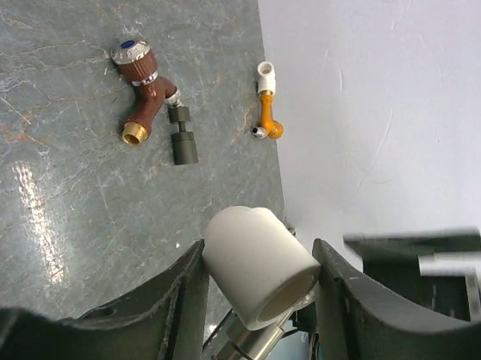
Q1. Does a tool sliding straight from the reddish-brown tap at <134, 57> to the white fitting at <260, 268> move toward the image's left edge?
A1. no

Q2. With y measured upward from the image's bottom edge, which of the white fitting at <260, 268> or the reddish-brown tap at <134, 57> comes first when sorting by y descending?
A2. the reddish-brown tap

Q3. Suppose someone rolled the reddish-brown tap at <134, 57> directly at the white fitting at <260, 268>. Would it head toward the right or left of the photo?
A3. right

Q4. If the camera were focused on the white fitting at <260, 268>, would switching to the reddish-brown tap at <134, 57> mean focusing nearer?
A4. no

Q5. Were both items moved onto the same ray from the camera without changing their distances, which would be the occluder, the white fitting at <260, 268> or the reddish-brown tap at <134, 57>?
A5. the white fitting

